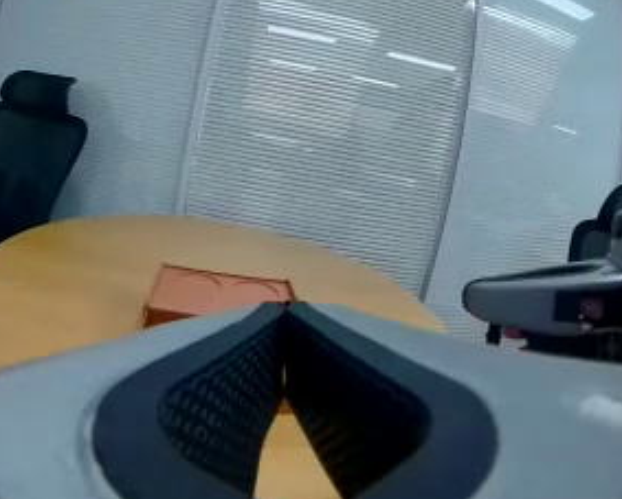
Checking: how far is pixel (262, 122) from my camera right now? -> About 47.8 in
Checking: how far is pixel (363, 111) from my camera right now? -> About 48.6 in
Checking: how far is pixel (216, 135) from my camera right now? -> About 47.8 in
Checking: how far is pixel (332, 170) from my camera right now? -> About 51.3 in
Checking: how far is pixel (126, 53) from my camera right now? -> About 42.1 in
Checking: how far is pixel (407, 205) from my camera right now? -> About 54.5 in
